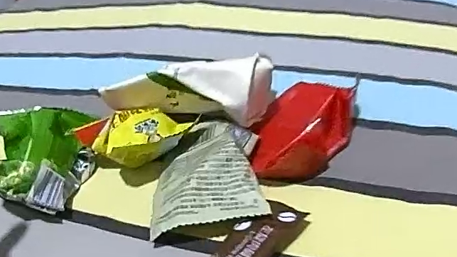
Query: Tell me how wide the yellow packet is.
Result: 0.037 m
Query: Measure the width of the red bag from the image.
Result: 0.051 m
Query: Could you tell me how far apart the red bag at pixel (305, 125) and the yellow packet at pixel (132, 138) really are?
Result: 0.087 m
